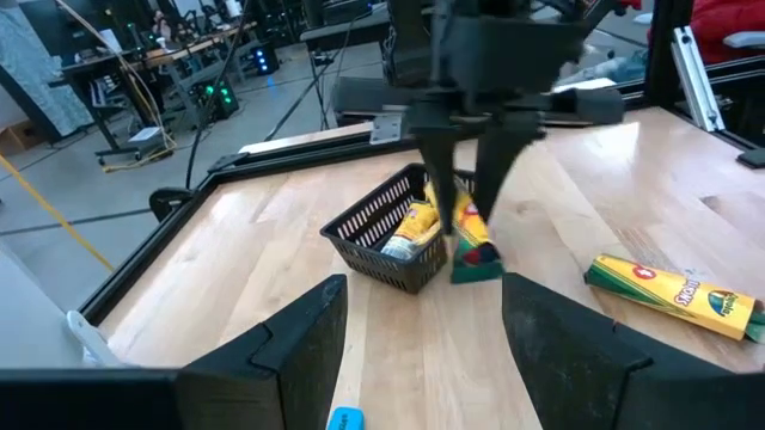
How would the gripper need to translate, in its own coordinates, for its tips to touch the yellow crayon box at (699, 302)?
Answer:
19.8 cm to the right, 8.4 cm down and 12.5 cm forward
